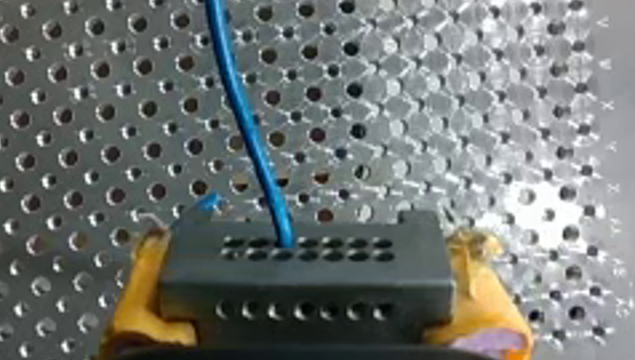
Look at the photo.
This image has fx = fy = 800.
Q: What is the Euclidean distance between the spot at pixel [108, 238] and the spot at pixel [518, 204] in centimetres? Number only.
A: 20.2
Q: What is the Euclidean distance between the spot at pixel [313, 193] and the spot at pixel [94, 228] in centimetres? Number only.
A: 10.7
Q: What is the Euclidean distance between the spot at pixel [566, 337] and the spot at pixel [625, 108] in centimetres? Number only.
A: 11.7
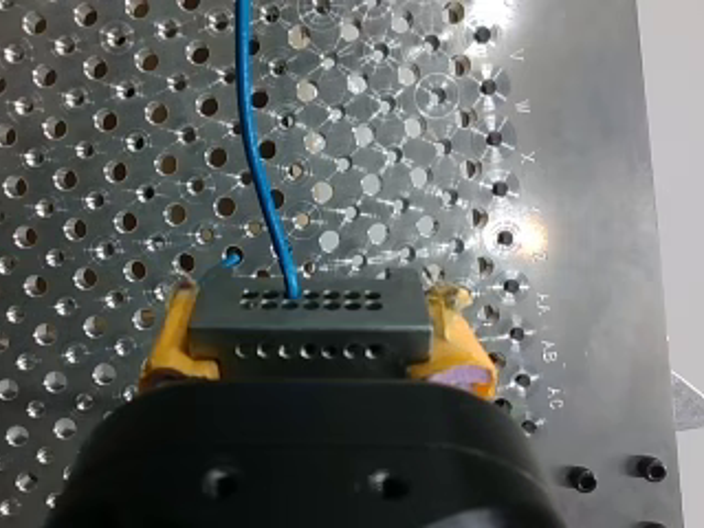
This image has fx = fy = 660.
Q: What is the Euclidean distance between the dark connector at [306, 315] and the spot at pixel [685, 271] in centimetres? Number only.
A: 23.2
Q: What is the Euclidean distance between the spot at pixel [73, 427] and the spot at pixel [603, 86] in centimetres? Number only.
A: 25.5
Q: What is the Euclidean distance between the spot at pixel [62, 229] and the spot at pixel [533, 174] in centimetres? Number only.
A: 19.0
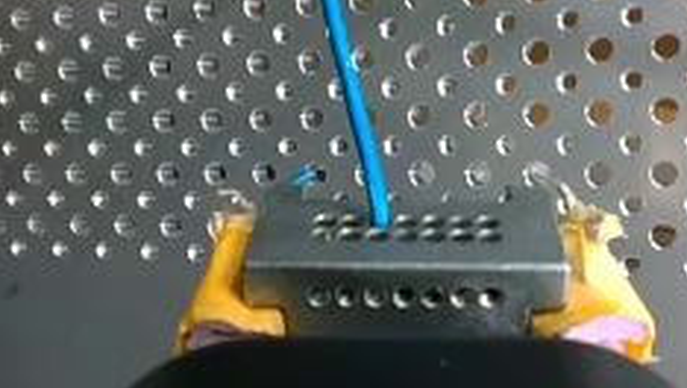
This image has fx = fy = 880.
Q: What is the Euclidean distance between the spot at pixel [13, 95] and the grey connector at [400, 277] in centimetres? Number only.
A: 28.3
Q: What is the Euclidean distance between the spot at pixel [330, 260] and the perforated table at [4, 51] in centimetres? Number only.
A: 28.4
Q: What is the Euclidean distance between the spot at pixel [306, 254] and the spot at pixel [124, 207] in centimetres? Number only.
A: 24.1
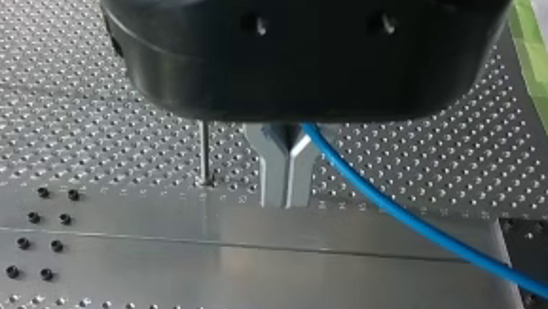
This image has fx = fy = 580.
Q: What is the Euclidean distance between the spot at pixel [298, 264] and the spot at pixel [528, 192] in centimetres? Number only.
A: 25.9
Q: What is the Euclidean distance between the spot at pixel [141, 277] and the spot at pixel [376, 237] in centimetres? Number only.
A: 22.3
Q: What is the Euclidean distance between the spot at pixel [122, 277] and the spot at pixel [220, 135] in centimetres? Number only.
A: 19.9
